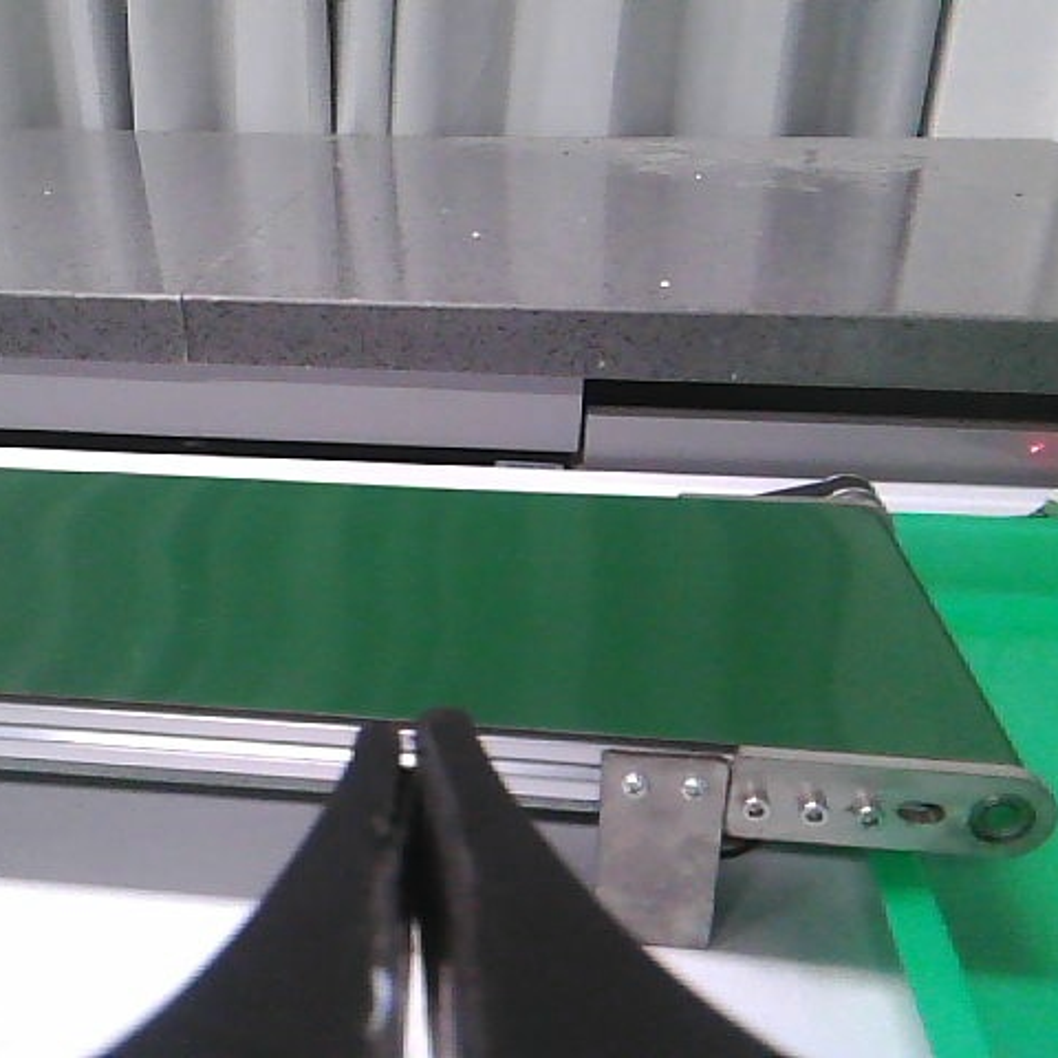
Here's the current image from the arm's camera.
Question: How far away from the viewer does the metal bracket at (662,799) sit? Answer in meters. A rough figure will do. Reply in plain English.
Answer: 0.30 m, roughly.

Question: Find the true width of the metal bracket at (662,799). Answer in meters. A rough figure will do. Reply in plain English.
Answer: It measures about 0.03 m.

